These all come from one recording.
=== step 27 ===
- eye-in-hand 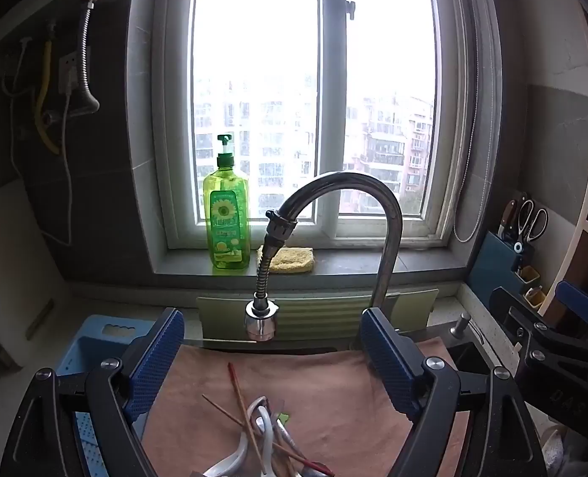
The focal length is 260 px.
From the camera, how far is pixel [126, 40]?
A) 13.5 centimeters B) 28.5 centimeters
B) 28.5 centimeters
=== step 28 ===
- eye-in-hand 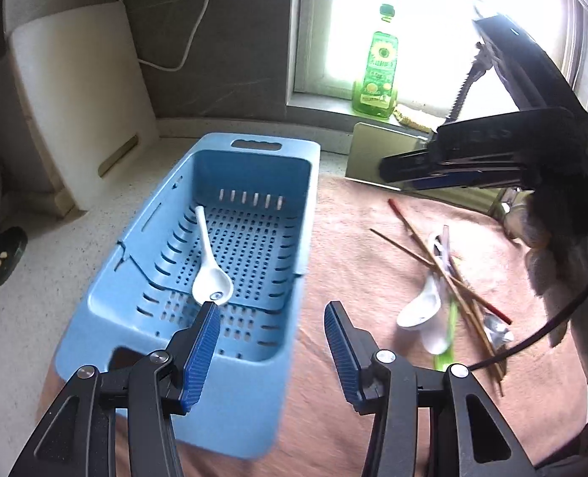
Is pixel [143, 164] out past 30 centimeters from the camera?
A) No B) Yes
B) Yes
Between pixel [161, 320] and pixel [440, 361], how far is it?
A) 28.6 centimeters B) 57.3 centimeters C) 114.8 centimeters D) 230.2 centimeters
A) 28.6 centimeters
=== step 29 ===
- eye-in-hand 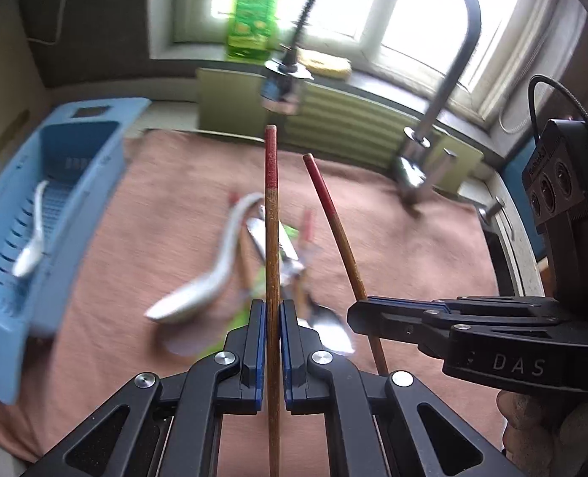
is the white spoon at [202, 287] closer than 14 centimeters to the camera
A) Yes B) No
B) No
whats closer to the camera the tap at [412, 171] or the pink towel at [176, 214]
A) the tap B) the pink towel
B) the pink towel
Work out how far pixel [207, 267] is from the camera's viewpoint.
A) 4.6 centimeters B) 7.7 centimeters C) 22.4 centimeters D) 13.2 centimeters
C) 22.4 centimeters
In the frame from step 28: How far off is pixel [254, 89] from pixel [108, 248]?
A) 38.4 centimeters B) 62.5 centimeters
A) 38.4 centimeters
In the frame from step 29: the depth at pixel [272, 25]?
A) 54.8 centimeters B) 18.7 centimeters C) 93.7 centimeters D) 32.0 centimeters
D) 32.0 centimeters
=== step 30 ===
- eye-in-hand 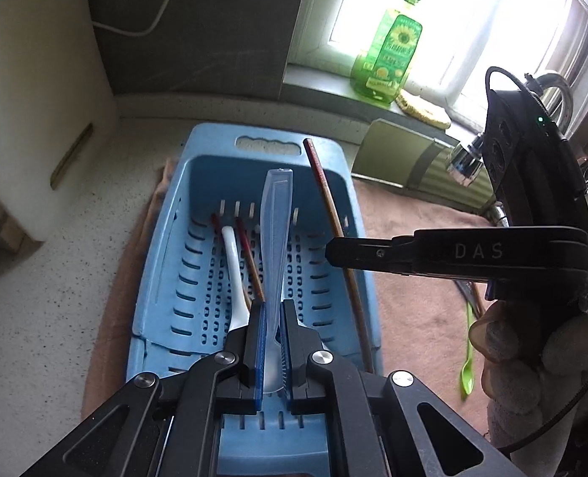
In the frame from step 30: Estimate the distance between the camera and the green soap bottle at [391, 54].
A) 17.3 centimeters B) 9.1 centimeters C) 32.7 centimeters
C) 32.7 centimeters
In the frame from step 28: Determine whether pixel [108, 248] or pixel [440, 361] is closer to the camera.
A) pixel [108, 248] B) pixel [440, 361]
B) pixel [440, 361]
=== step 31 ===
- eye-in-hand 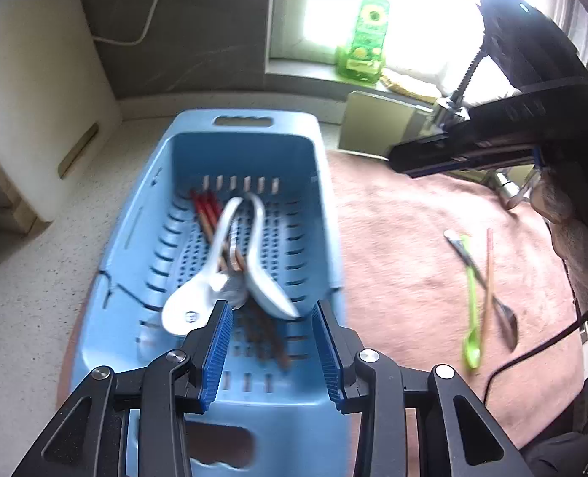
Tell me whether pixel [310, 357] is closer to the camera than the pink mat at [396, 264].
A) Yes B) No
A) Yes
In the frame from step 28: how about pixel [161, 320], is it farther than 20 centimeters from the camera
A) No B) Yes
B) Yes
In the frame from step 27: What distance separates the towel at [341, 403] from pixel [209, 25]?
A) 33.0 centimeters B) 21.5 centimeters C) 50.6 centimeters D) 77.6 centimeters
D) 77.6 centimeters
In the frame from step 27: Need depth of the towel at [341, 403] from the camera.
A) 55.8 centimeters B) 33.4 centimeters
B) 33.4 centimeters
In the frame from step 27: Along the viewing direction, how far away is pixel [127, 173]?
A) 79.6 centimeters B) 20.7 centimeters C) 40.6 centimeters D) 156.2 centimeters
C) 40.6 centimeters
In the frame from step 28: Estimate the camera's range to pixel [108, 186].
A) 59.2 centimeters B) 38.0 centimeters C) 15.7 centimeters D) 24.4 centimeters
B) 38.0 centimeters
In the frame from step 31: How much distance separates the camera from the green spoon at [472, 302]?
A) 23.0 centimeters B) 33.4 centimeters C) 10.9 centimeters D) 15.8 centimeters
A) 23.0 centimeters
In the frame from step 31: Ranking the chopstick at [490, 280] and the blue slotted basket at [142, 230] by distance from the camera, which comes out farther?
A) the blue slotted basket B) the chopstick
B) the chopstick
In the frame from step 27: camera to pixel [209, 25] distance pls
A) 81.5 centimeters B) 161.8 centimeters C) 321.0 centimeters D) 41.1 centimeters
D) 41.1 centimeters
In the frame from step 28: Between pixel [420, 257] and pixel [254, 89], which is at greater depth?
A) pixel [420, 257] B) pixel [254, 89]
B) pixel [254, 89]
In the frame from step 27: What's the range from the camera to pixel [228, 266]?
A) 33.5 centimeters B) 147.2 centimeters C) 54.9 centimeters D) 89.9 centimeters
C) 54.9 centimeters
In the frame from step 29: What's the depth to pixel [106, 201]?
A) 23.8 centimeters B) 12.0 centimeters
A) 23.8 centimeters
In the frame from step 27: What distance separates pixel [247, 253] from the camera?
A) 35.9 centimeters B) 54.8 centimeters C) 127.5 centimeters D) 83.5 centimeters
B) 54.8 centimeters
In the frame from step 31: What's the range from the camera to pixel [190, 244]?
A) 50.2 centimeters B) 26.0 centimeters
B) 26.0 centimeters
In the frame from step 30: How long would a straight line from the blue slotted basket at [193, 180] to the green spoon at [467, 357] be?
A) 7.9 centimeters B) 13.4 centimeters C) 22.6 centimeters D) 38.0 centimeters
D) 38.0 centimeters
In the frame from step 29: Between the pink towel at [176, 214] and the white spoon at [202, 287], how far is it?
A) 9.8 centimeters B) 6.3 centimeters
A) 9.8 centimeters
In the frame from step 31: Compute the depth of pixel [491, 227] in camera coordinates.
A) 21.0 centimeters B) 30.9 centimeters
B) 30.9 centimeters
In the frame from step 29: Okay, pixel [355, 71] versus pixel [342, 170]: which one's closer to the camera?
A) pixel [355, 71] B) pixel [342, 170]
B) pixel [342, 170]
